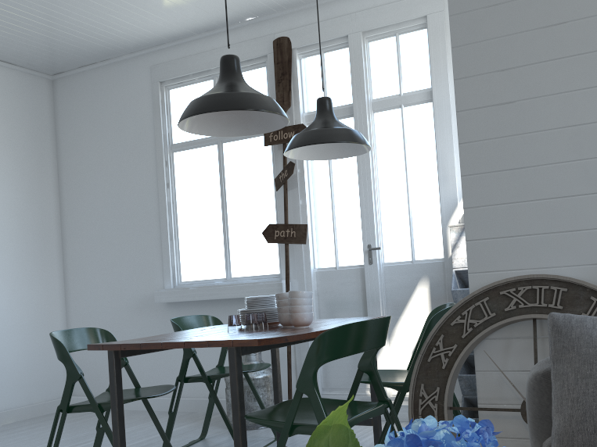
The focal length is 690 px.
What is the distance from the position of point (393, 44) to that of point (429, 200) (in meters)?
1.37

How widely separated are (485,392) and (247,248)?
3.87 m

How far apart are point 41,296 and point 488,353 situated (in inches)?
225

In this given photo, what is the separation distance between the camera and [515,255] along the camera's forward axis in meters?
3.00

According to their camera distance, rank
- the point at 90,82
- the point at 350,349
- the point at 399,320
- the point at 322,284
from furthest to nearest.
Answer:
1. the point at 90,82
2. the point at 322,284
3. the point at 399,320
4. the point at 350,349

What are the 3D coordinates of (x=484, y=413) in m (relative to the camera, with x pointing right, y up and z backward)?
(0.84, -0.85, -3.03)

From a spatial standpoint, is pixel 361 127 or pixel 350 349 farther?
pixel 361 127

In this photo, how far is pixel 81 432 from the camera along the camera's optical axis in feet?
20.2

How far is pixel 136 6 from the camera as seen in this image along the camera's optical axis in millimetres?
6217

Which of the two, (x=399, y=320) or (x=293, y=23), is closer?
(x=399, y=320)

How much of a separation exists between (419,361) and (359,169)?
10.2ft

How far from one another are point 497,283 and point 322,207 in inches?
132

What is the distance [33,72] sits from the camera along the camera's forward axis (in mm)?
7723

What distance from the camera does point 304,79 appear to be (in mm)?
6398

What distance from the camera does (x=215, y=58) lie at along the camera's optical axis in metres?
6.83

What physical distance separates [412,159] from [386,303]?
1246 millimetres

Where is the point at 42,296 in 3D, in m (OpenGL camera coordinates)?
(-2.71, -0.78, -7.50)

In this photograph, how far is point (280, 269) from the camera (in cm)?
639

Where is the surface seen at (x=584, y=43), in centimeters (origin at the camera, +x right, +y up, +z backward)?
(120, 76, -290)

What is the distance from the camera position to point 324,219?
6.23 m

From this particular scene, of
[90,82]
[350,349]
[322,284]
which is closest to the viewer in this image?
[350,349]

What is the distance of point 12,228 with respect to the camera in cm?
729
